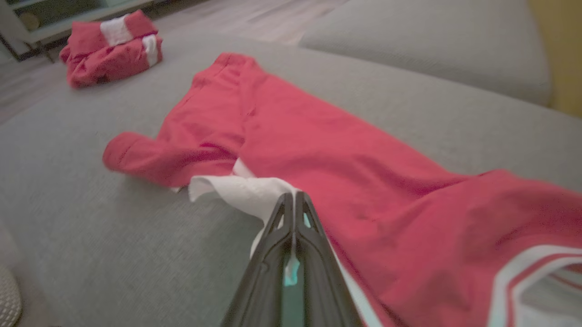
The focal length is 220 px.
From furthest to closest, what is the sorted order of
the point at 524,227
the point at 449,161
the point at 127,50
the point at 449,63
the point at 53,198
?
1. the point at 449,63
2. the point at 127,50
3. the point at 53,198
4. the point at 449,161
5. the point at 524,227

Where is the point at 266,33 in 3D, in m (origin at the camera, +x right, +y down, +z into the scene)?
(-0.163, -0.994, 1.484)

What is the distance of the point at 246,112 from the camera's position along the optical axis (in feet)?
0.82

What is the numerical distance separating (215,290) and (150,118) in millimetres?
227

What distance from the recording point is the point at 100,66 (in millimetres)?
316

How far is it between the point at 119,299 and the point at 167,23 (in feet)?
7.47

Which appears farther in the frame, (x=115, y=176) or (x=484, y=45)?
(x=484, y=45)

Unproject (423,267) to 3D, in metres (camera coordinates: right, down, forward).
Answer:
(0.071, 0.046, 0.118)

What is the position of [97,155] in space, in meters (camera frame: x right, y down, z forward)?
(-0.218, -0.030, 0.246)

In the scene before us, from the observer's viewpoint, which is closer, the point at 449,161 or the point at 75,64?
the point at 449,161

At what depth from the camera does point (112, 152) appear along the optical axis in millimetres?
195

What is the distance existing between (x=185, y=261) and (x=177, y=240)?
2.0cm

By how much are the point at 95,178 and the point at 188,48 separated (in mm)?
316

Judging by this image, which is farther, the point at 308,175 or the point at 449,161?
the point at 449,161

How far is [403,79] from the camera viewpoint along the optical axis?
29.8cm

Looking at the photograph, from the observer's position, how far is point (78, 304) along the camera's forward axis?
166mm

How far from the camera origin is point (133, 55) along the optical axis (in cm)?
33.9

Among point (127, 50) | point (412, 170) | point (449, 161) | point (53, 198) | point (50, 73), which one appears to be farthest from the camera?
point (50, 73)

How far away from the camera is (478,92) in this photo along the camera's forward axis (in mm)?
275

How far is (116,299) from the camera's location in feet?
0.53

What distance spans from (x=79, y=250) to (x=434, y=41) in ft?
2.12

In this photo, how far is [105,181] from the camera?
0.22 m

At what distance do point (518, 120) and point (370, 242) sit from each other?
0.25 m
